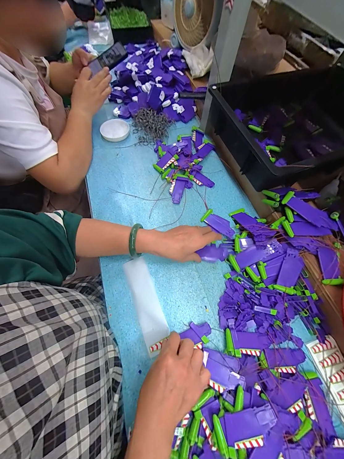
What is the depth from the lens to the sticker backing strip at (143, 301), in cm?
37.6
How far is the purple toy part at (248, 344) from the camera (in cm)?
34.1
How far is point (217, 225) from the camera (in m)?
0.44
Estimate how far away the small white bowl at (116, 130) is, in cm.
56.8
